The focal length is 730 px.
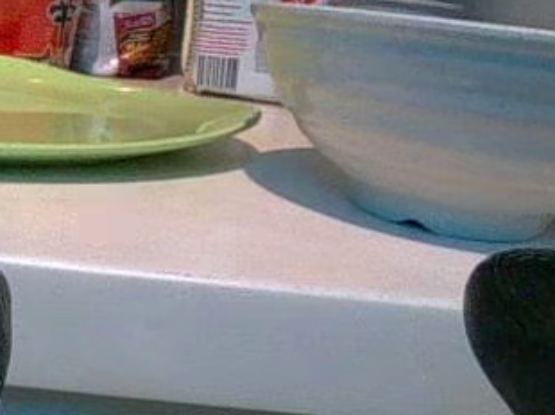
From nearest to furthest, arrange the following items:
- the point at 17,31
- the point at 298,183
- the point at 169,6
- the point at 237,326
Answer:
the point at 237,326, the point at 298,183, the point at 17,31, the point at 169,6

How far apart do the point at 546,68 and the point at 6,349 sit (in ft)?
0.50

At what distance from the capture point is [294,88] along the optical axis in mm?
244

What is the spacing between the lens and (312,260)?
21.1 cm

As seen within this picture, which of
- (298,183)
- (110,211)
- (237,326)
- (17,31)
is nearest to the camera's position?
(237,326)

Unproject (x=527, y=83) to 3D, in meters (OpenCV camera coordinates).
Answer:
(0.064, -0.032, 0.197)

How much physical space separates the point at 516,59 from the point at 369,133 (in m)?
0.05

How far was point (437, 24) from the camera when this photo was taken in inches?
7.59

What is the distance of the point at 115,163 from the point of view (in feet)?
0.93

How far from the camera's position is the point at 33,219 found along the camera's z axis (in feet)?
0.68

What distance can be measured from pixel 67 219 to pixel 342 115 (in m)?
0.09

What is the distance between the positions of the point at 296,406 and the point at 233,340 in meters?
0.03

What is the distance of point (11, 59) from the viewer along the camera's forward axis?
0.44m

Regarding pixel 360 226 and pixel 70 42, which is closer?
pixel 360 226

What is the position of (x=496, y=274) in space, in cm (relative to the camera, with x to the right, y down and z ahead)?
(2.9, 0.9, 9.9)

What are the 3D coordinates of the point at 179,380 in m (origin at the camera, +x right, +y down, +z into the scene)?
(-0.027, 0.047, 0.192)

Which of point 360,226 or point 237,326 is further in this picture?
point 360,226

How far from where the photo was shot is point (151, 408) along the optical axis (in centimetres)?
20.4

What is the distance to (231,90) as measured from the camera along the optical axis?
1.801 feet

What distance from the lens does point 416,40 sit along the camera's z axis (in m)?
0.20

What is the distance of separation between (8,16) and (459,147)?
38.7 cm

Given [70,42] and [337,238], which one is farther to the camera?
[70,42]

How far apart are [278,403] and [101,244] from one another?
66 millimetres
